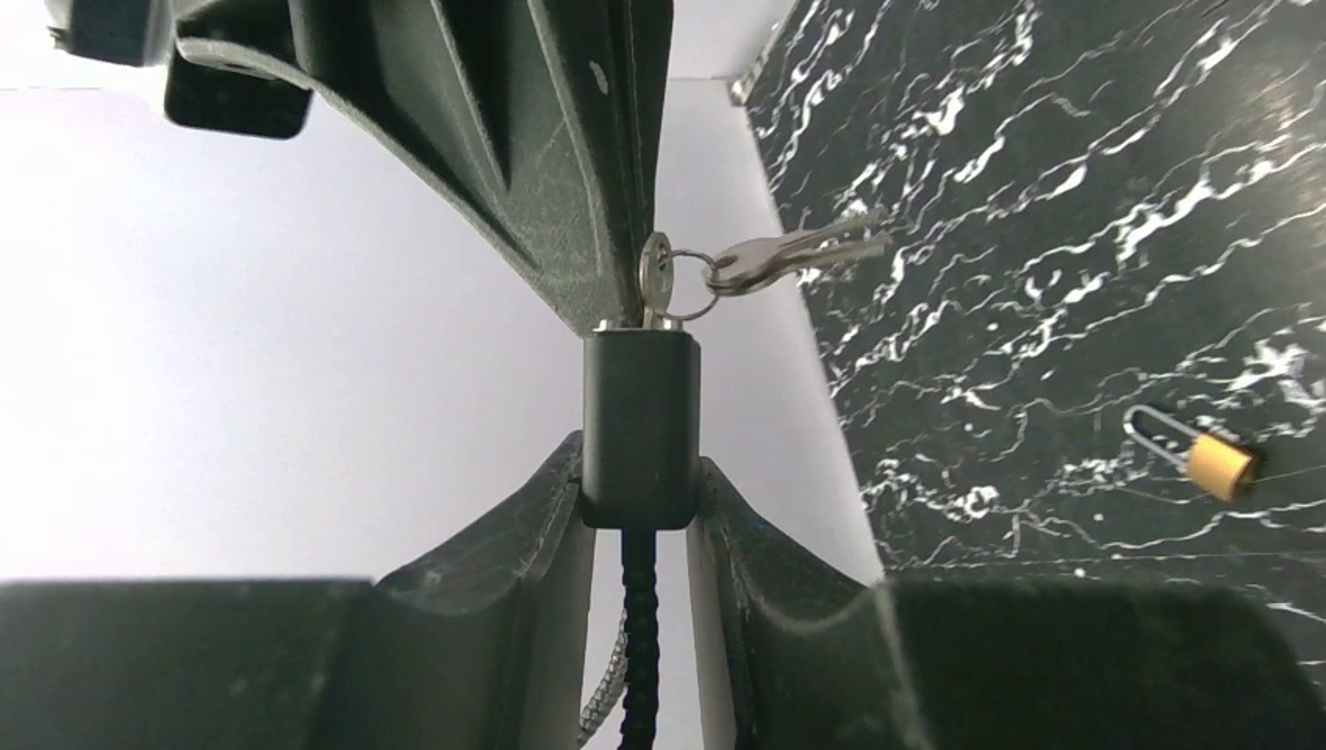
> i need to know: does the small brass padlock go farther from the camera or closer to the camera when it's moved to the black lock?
closer
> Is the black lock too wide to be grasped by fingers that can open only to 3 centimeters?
no
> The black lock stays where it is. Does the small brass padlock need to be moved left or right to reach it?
left
